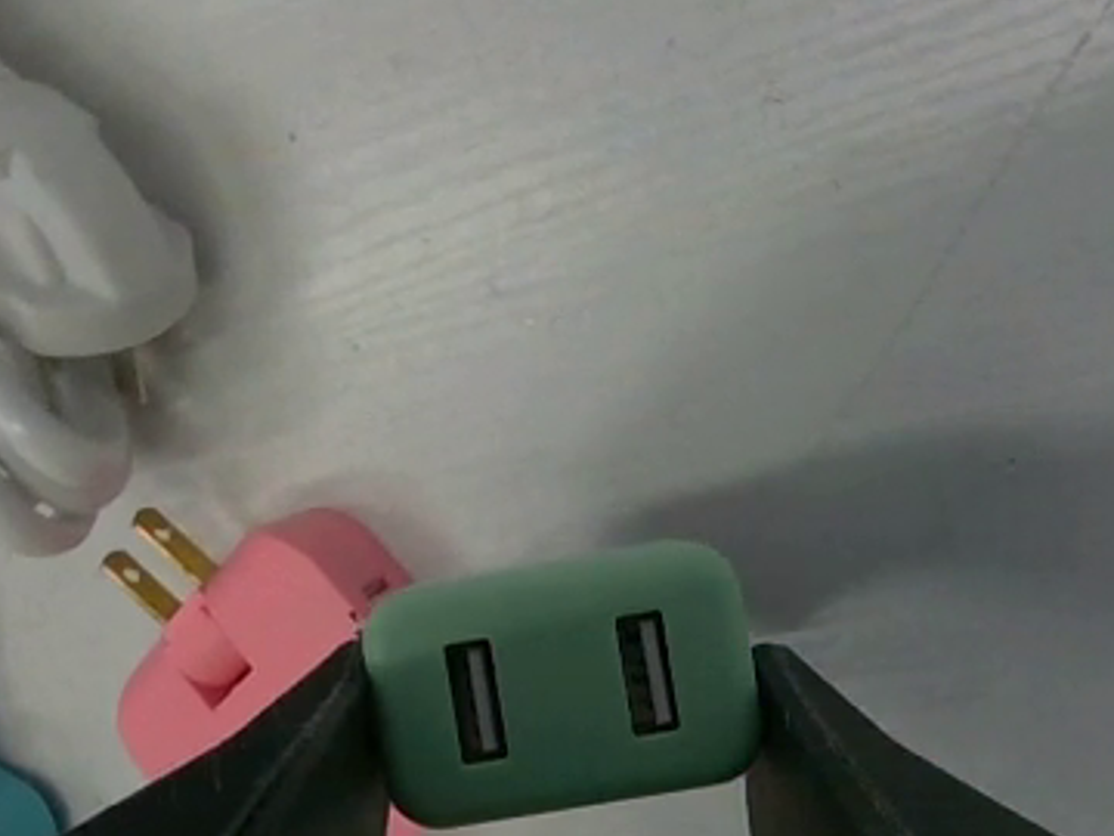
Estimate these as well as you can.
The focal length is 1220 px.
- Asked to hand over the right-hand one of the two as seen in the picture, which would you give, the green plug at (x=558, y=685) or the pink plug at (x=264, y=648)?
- the green plug
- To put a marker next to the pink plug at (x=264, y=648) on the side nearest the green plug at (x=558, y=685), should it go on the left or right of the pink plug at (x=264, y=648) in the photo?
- right
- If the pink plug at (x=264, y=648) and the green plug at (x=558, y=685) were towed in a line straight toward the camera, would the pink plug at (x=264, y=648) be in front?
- no
